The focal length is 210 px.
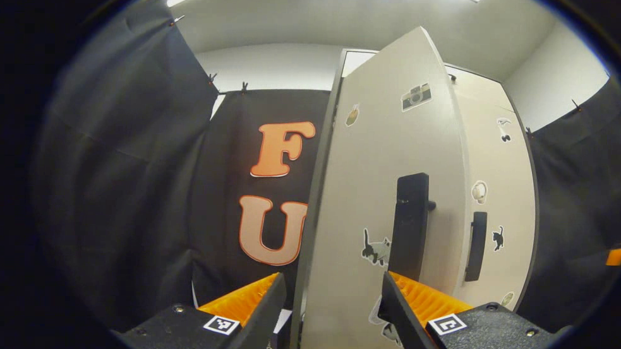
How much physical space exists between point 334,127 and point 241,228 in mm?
645

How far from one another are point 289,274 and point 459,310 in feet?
2.53

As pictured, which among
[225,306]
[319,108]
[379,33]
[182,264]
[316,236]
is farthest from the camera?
[379,33]

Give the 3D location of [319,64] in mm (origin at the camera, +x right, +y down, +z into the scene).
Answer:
(39, -964, 1349)

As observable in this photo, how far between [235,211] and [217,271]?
33.1 cm

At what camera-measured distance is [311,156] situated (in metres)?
0.84

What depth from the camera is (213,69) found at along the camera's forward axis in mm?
1364

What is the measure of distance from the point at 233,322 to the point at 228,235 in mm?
825

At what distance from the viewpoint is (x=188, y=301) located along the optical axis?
23.38 inches

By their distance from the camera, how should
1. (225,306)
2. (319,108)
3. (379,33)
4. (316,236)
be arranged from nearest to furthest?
1. (225,306)
2. (316,236)
3. (319,108)
4. (379,33)

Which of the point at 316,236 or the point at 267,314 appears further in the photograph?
the point at 316,236

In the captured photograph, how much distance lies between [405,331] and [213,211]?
882 millimetres

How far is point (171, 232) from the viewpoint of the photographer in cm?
62.8

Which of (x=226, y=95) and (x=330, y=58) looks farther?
(x=330, y=58)

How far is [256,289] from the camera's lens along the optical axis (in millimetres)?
111

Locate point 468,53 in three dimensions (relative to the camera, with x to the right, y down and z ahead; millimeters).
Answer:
(1543, -1479, 1224)

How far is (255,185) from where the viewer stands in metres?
0.83

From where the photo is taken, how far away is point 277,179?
0.83 metres

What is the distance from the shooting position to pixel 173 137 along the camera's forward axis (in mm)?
650

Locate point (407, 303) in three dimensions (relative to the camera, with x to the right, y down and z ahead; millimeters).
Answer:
(53, 84, 83)

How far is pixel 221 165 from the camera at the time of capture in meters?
0.87

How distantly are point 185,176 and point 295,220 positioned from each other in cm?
51.8

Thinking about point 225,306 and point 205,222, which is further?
point 205,222
